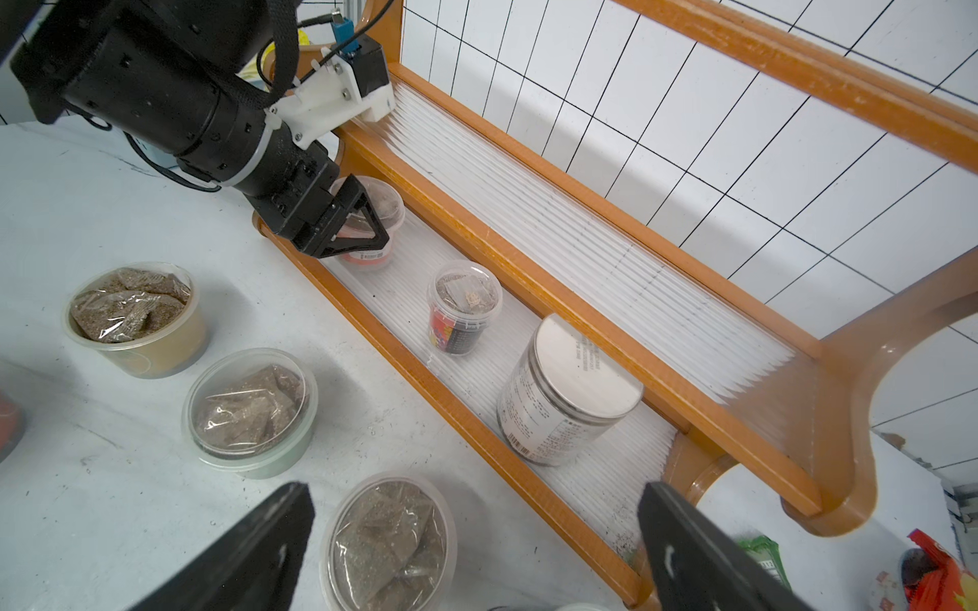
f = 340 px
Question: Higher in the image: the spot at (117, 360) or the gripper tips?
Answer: The spot at (117, 360).

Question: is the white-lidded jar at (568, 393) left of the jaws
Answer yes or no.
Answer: No.

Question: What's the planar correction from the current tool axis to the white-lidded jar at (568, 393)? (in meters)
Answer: 0.059 m to the right; 0.062 m down.

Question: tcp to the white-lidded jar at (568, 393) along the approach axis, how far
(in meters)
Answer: 0.117 m.

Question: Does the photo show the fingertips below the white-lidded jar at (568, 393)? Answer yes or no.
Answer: Yes.

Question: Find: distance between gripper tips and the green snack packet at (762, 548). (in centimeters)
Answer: 37.2 cm.

